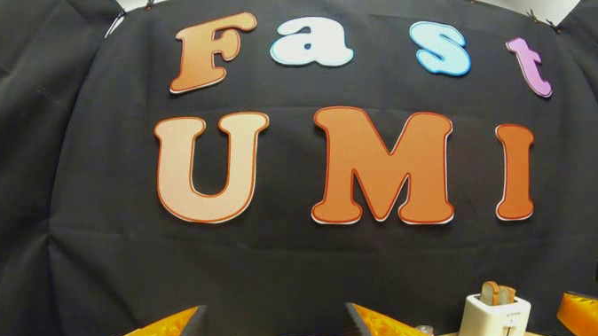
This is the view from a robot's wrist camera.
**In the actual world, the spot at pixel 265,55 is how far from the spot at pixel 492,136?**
68.8 cm

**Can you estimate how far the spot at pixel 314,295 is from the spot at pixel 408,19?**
~99.9 cm

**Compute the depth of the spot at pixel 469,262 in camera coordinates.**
Maybe 60.2 cm.

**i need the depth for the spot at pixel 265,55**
It's roughly 74.4 cm from the lens.

